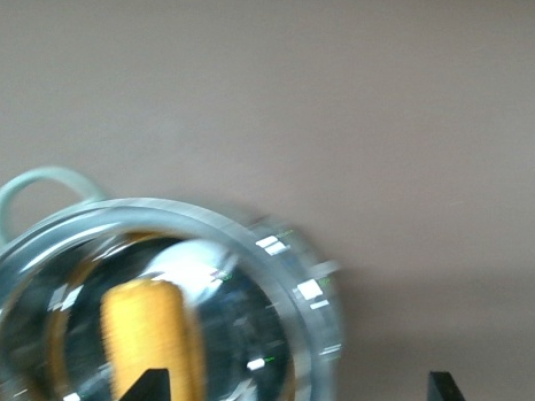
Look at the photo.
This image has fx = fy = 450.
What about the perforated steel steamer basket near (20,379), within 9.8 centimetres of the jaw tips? No.
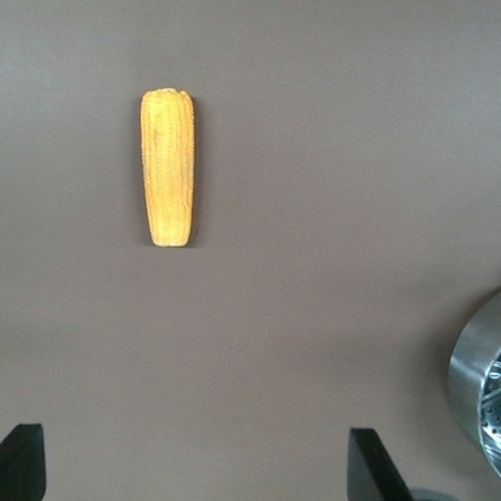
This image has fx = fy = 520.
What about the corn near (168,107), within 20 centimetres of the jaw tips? No.
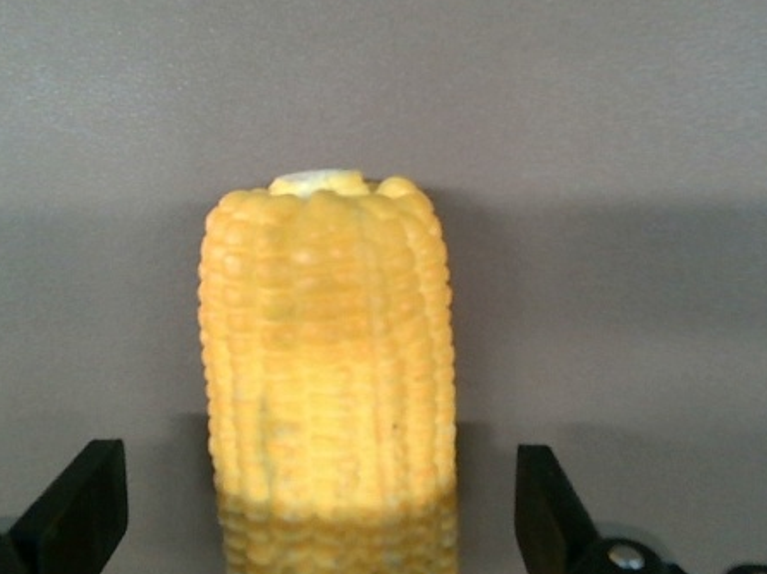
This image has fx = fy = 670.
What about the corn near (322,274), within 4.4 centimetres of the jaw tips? No.
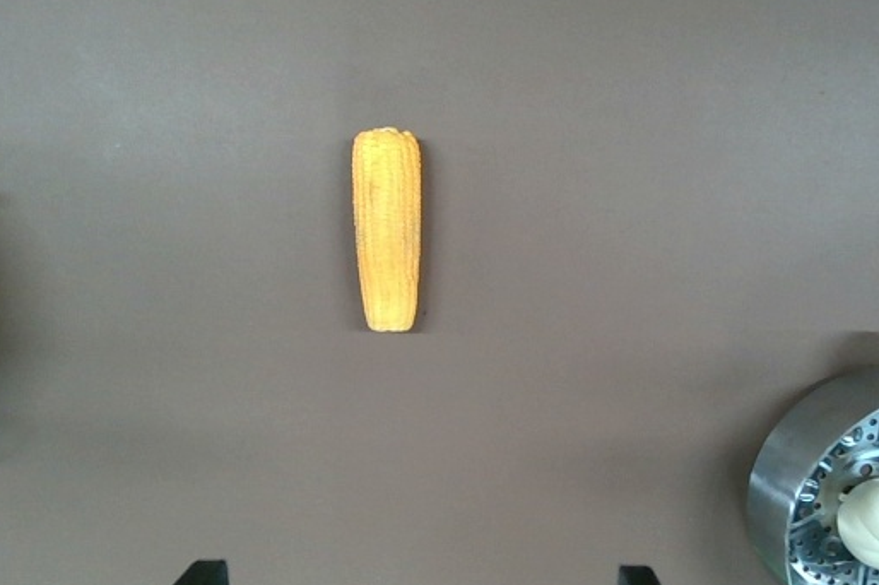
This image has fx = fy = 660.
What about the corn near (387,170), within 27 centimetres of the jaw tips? No.
